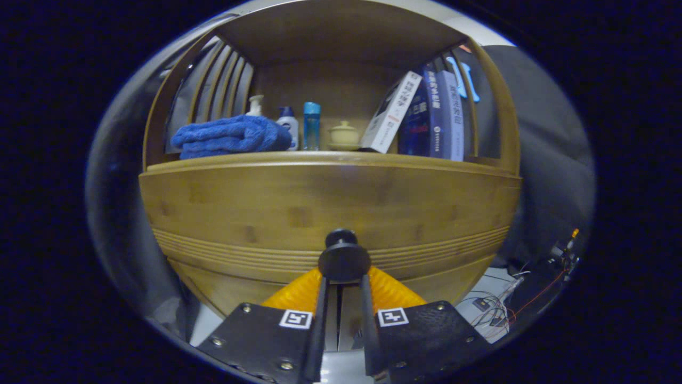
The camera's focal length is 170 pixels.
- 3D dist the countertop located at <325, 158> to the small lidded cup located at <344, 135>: 0.26 metres.
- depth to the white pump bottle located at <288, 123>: 0.37 metres.
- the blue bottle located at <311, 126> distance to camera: 0.37 metres.
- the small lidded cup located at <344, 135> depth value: 0.36 metres.
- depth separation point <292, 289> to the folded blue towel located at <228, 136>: 0.07 metres.
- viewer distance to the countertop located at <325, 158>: 0.13 metres.
